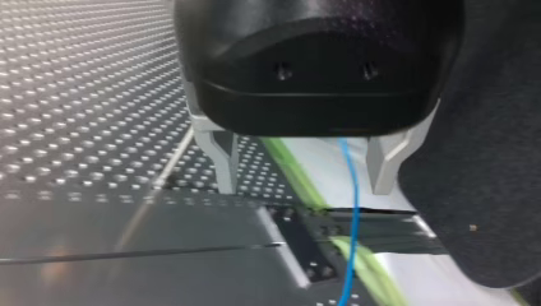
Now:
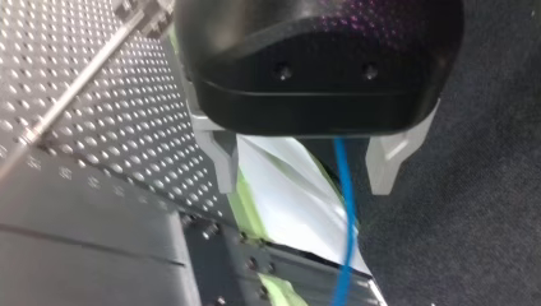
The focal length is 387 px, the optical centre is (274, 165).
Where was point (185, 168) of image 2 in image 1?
[254, 168]
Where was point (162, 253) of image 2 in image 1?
[261, 240]
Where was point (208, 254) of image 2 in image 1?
[293, 231]
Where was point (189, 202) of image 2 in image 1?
[266, 195]
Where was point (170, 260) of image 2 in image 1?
[269, 244]
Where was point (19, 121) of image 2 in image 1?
[148, 173]
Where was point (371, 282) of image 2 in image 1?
[416, 216]
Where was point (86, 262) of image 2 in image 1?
[226, 259]
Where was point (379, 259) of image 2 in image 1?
[420, 196]
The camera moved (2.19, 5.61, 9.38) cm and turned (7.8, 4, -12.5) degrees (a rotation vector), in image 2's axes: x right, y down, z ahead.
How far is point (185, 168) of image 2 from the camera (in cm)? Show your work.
Match in image 1: (254, 168)
Lens distortion: small
With the camera's turn undone = (254, 168) rotated by (-7.8, -4, 12.5) degrees = (221, 213)
Parallax in y = 213 - 168 = 45 px
Pixels from centre = 213 - 165 = 48 px
Depth = (focal length * move down - pixels from centre * move ahead) / parallax = (387 * 5.61 - 48 * 9.38) / 45 = (2171.07 - 450.24) / 45 = 1720.83 / 45 = 38.2 cm
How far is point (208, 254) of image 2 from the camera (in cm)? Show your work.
Match in image 1: (293, 231)
Lens distortion: small
With the camera's turn undone = (293, 231) rotated by (-7.8, -4, 12.5) degrees = (245, 286)
Parallax in x = 245 - 208 = 37 px
Pixels from centre = 245 - 274 = -29 px
Depth = (focal length * move right - pixels from centre * move ahead) / parallax = (387 * 2.19 - (-29) * 9.38) / 37 = (847.53 - (-272.02)) / 37 = 1119.55 / 37 = 30.3 cm
